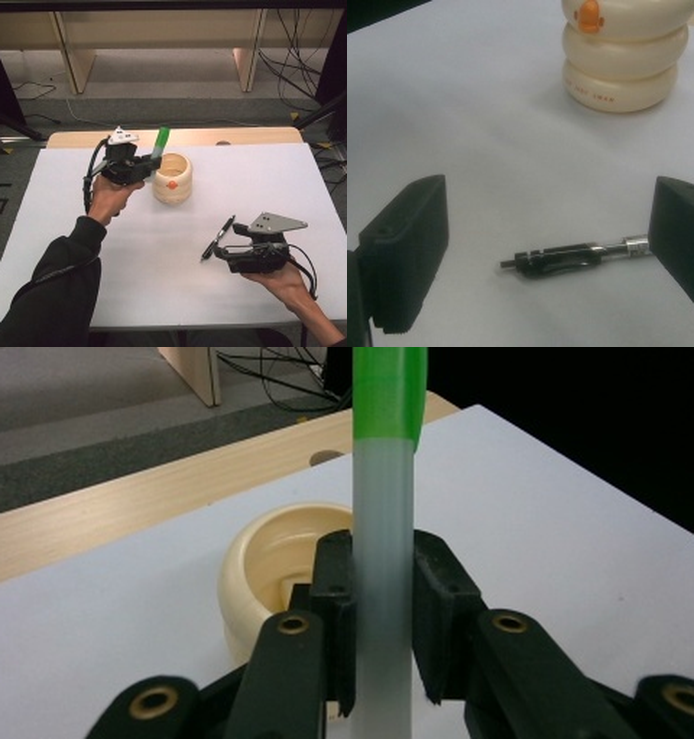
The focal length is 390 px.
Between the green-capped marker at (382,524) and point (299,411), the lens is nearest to the green-capped marker at (382,524).
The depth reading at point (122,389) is 167.4 centimetres.
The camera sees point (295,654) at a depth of 6.4 centimetres.
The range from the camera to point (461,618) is 7.6 centimetres.
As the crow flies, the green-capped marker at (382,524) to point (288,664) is 4.3 centimetres.
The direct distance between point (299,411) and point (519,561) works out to 156.2 centimetres.
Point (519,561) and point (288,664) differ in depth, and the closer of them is point (288,664).
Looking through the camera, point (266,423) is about 165.6 centimetres away.
